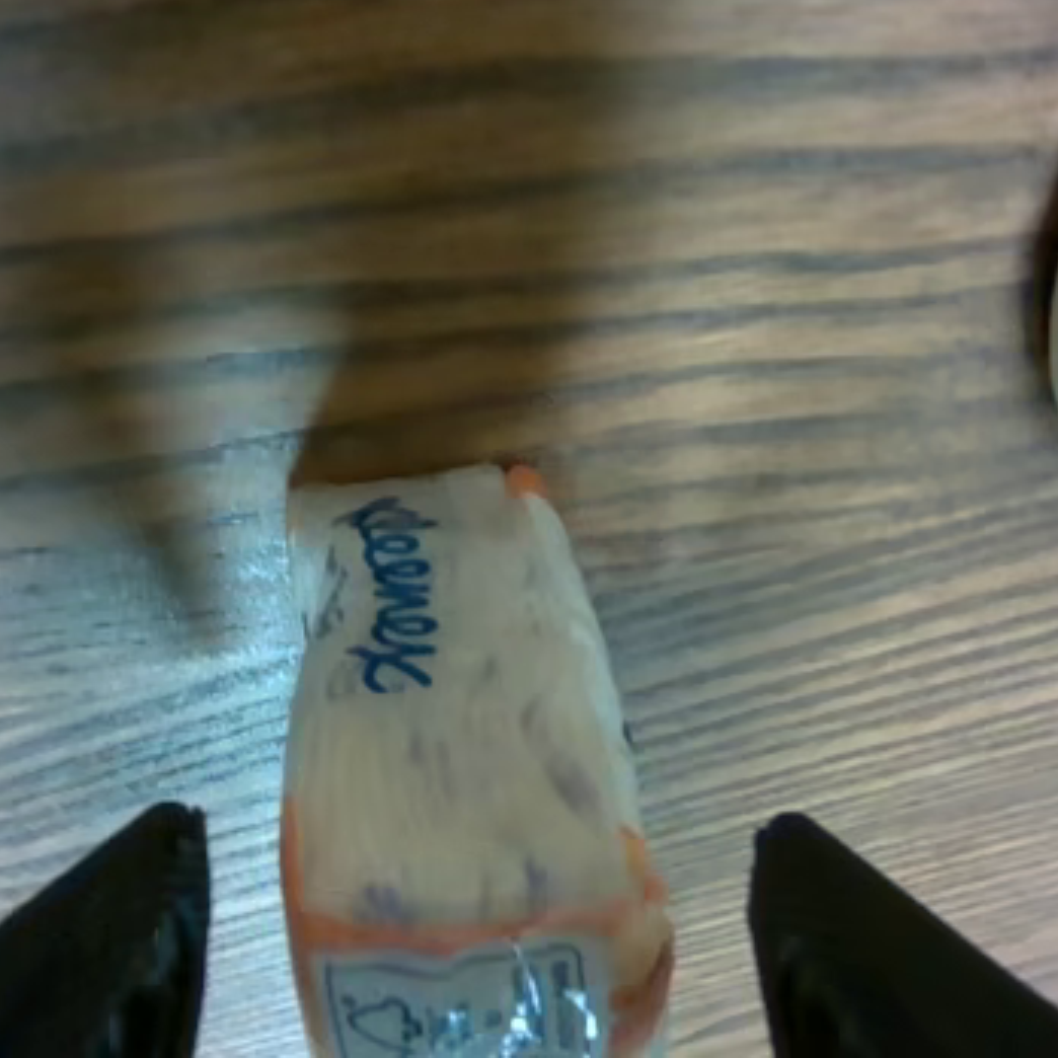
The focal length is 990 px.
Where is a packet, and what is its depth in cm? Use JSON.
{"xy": [475, 895], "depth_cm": 6.6}
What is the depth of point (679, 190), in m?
0.091
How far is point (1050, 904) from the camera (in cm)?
16.3
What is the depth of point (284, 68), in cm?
8.0
